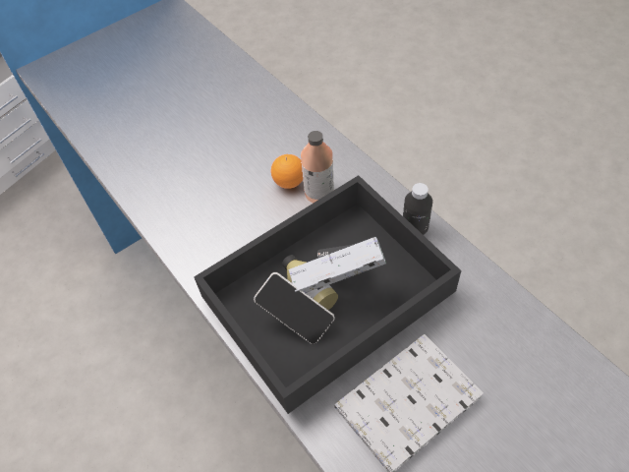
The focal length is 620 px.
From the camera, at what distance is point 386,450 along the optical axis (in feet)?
3.329

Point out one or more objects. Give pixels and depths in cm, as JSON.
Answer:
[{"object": "book", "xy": [408, 402], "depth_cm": 106.0}, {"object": "phone", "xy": [294, 308], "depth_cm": 113.5}, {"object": "bottle", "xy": [419, 207], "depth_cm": 120.9}]

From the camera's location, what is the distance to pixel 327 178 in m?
1.287

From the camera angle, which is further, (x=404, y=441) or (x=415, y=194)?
(x=415, y=194)

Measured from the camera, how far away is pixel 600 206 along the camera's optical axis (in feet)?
7.914

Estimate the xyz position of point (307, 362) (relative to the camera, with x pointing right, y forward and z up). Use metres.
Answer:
(-0.014, 1.128, -0.231)

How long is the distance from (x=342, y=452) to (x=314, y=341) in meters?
0.205

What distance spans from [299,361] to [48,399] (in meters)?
1.320

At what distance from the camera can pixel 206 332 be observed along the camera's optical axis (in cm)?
218.3

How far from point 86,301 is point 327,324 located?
144.4 centimetres

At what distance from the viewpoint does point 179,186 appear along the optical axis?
4.581ft

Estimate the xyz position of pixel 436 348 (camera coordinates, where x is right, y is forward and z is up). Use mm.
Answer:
(220, 1115, -202)

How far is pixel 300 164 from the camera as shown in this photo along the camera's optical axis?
133.5 centimetres

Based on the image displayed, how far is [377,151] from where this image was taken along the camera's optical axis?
8.662 ft

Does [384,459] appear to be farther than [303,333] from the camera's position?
No

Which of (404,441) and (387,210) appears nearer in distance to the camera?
(404,441)

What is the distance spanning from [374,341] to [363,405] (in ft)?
0.375

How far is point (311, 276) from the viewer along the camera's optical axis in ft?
3.708
